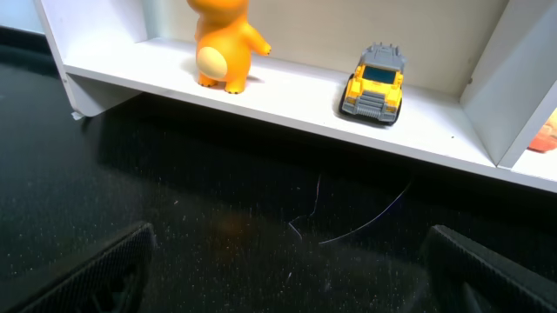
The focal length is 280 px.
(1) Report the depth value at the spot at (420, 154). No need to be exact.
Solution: Maybe 28cm.
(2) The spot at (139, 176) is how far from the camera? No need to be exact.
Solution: The spot at (139, 176) sits about 34cm away.
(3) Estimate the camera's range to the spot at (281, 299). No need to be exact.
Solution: That's 23cm.
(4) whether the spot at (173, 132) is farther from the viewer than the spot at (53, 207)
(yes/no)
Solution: yes
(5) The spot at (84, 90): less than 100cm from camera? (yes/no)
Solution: yes
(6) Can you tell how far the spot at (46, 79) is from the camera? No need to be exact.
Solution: Its depth is about 55cm.
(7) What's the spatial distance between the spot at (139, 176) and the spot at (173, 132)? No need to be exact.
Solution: They're about 11cm apart.
